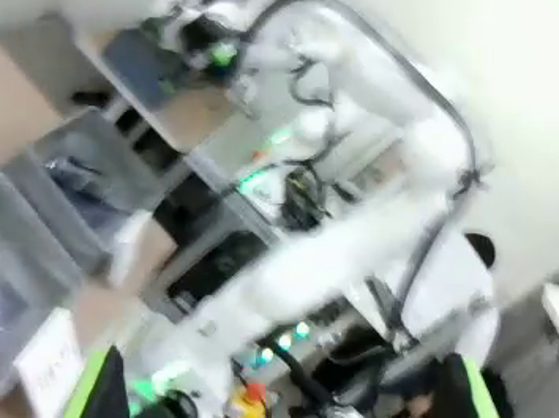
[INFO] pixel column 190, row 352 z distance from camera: 104.0cm
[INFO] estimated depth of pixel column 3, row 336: 76.9cm
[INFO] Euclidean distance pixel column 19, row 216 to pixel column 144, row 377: 37.7cm
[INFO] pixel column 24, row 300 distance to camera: 87.1cm
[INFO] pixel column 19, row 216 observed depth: 91.7cm
